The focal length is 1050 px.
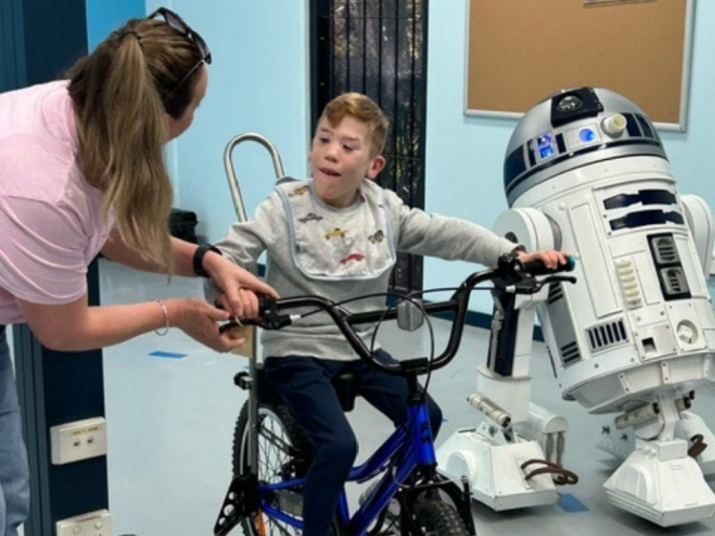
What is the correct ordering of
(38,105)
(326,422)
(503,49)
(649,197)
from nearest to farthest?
(38,105)
(326,422)
(649,197)
(503,49)

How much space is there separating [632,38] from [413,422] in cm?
302

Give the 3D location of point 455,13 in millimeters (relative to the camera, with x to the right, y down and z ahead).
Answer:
(509, -1320, 5465)

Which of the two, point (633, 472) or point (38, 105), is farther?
point (633, 472)

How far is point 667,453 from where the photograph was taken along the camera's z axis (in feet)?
10.5

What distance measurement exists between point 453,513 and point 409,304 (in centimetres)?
43

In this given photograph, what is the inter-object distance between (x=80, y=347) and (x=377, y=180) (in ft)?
14.4

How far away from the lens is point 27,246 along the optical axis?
66.4 inches

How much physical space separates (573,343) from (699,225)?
2.08 ft

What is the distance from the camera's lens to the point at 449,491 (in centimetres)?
218

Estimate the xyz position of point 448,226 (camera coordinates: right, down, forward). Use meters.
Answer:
(0.23, -0.10, 2.63)

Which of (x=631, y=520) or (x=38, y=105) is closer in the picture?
(x=38, y=105)

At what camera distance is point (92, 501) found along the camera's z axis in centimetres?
257

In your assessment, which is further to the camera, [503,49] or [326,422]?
[503,49]

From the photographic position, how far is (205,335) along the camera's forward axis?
6.59 feet

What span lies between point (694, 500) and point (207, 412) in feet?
6.39

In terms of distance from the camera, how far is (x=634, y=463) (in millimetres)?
3227

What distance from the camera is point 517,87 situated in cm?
520

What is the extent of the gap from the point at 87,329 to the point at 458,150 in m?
3.93

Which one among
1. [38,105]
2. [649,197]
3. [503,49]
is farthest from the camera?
[503,49]

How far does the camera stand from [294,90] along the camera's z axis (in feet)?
21.4

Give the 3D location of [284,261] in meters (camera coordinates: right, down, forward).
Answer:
(-0.18, -0.02, 2.54)

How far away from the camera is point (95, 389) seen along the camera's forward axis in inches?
98.5
